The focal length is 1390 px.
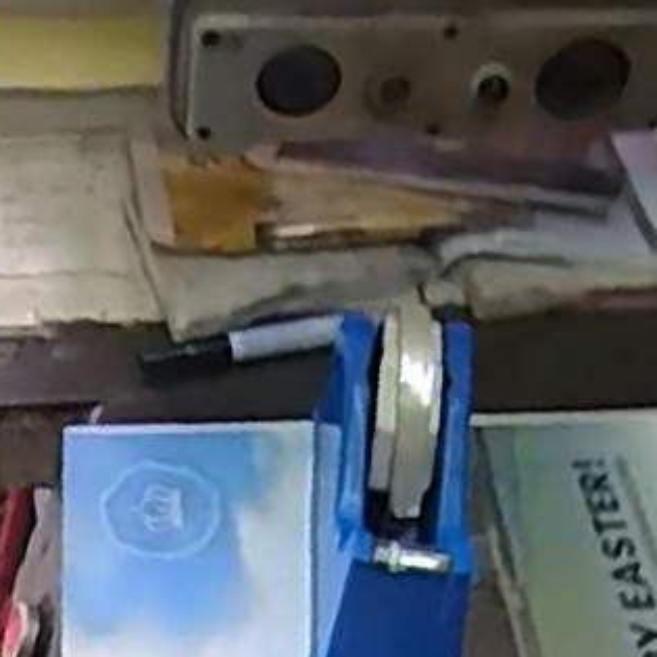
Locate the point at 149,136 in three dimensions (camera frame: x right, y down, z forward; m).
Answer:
(-0.107, -0.115, 0.819)

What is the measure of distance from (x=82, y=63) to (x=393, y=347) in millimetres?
304

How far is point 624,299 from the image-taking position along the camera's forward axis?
75.7 centimetres

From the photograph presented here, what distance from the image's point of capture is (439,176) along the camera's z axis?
0.781 metres

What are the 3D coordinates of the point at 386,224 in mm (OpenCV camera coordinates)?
(32, -58, 767)

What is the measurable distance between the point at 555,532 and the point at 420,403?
0.410ft

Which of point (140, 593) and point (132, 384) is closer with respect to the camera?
point (140, 593)

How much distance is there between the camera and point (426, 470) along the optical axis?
1.841 feet

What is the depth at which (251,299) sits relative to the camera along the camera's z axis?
718 mm

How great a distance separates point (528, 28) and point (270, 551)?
0.868ft

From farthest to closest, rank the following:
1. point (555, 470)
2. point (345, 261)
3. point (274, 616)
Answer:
point (345, 261) > point (555, 470) > point (274, 616)

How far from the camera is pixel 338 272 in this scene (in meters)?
0.743

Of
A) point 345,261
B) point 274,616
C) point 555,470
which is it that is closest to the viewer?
point 274,616

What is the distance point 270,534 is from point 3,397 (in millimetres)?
155

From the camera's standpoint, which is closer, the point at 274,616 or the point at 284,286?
the point at 274,616

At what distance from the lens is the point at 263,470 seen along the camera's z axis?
0.654m

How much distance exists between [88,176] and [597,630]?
0.390 m

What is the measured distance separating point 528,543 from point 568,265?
0.178 meters

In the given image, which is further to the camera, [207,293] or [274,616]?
[207,293]

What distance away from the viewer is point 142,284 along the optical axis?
2.432ft

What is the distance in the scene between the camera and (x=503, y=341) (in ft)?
2.415

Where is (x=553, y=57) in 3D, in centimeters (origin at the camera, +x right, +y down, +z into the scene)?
(10.5, -12.7, 65.1)

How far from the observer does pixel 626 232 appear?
0.763 metres
